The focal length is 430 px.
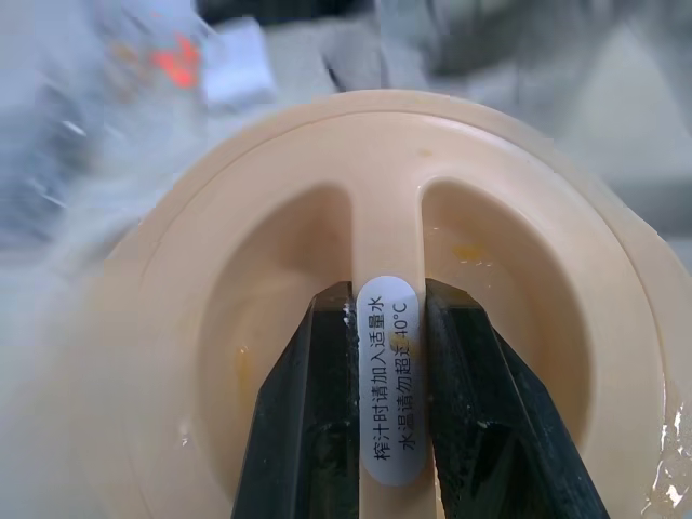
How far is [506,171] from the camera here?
0.110m

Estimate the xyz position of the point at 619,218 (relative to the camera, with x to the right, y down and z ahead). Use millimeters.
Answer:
(70, -11, 108)

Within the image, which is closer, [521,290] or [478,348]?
[478,348]

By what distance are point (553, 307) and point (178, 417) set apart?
8.9 centimetres

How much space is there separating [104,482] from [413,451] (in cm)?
6.4

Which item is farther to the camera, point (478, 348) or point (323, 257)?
point (323, 257)

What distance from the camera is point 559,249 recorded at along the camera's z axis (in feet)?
0.333

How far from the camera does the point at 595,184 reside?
4.41 inches

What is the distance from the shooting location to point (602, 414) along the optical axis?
3.47 inches

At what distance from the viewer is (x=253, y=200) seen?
105mm

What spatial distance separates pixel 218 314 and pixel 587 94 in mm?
474

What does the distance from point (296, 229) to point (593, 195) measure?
7.8 centimetres

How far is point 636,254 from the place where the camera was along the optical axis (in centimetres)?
10.3

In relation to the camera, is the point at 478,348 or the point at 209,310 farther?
the point at 209,310

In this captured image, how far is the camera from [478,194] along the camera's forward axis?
10.7cm

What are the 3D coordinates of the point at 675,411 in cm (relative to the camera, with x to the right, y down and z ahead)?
(7.0, 3.2, 8.9)

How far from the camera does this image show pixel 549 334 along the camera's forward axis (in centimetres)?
10.2

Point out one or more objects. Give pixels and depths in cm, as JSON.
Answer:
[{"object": "cream lid", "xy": [378, 270], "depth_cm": 9.1}]
